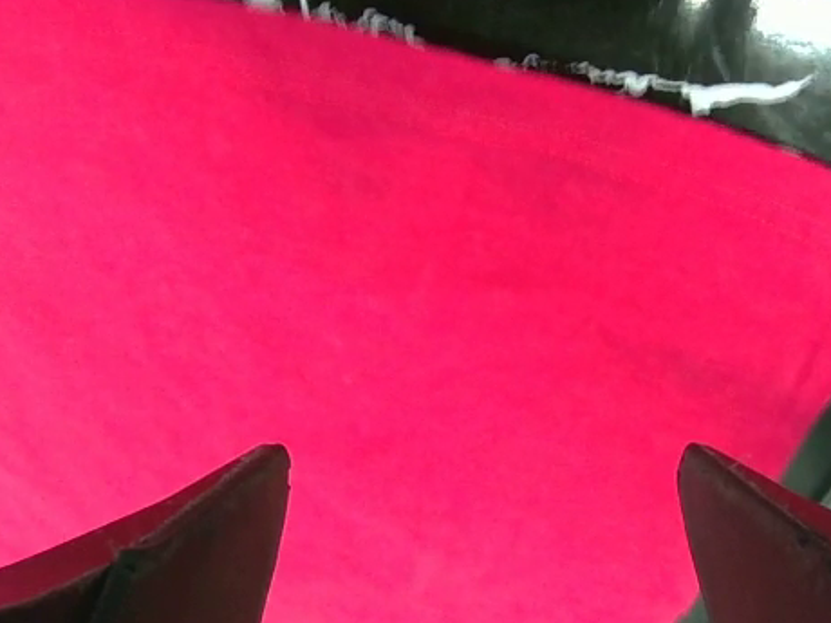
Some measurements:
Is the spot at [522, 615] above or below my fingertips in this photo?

below

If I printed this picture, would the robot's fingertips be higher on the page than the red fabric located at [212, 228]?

no

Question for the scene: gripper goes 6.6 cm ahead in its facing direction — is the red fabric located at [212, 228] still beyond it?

yes

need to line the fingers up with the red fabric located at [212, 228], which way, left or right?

left

